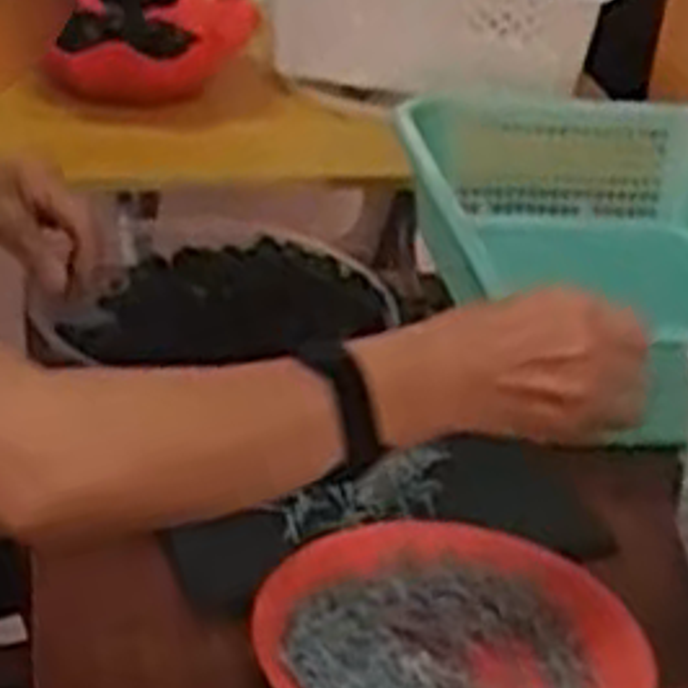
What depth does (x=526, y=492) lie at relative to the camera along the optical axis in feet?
3.198

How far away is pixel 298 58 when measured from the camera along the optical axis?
1.937 meters

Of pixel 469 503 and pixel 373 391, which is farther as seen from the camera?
pixel 469 503

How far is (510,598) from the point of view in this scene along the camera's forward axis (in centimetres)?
84.4

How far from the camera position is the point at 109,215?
1.126m

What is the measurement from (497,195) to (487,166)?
56mm

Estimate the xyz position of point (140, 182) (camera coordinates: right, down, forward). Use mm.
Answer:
(-167, -132, 1336)

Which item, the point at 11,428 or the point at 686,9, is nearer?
the point at 11,428

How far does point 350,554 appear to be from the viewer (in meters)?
0.860

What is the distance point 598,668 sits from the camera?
0.803 metres

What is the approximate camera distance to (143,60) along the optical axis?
135.7 centimetres

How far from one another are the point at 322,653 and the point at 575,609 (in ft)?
0.459

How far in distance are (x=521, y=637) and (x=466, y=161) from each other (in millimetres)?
638

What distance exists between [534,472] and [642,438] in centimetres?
9.4

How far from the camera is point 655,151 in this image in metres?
1.413

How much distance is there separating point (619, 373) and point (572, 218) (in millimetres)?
563

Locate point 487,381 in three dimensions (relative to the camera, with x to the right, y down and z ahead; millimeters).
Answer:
(69, 18, 782)

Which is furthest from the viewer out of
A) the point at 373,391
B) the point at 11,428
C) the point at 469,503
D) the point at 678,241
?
the point at 678,241

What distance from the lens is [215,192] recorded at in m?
1.359

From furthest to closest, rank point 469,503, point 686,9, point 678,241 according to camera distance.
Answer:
1. point 686,9
2. point 678,241
3. point 469,503

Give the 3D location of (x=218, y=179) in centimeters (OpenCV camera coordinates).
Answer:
(-10.3, -13.4, 134.3)

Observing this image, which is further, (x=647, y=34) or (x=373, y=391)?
(x=647, y=34)

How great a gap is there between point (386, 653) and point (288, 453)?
0.441ft
